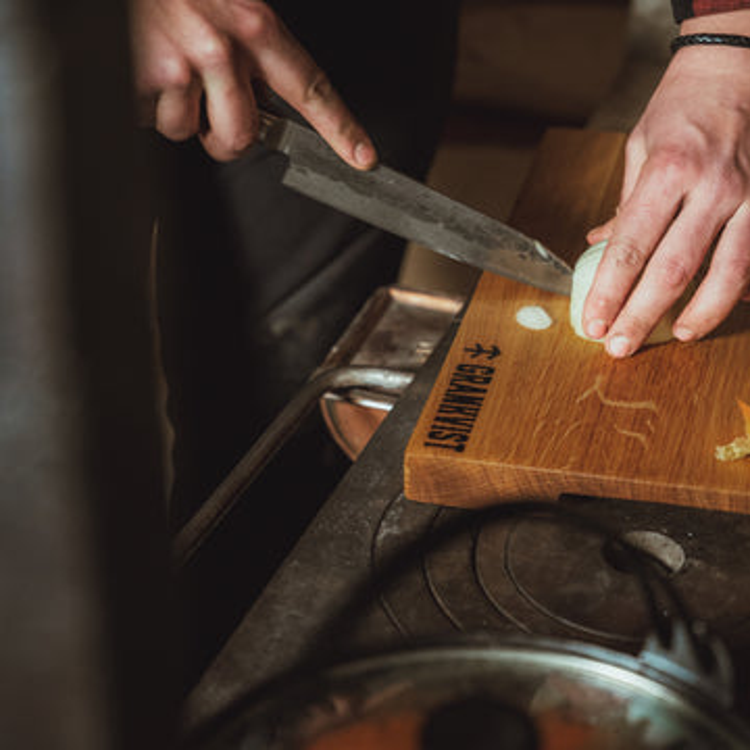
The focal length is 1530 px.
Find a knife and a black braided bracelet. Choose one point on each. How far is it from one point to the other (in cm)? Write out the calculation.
Knife: at (411, 209), depth: about 80.9 cm
Black braided bracelet: at (746, 44), depth: about 80.1 cm
Offset in the image plane: about 19.6 cm
Depth offset = 80.9 - 80.1 = 0.8 cm
Total distance = sqrt(offset in the image plane^2 + depth offset^2) = sqrt(19.6^2 + 0.8^2) = 19.6 cm
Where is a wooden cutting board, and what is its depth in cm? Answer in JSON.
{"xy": [696, 388], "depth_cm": 76.2}
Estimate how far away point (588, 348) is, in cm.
79.1
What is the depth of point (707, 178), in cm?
76.4
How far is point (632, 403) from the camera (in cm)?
75.3
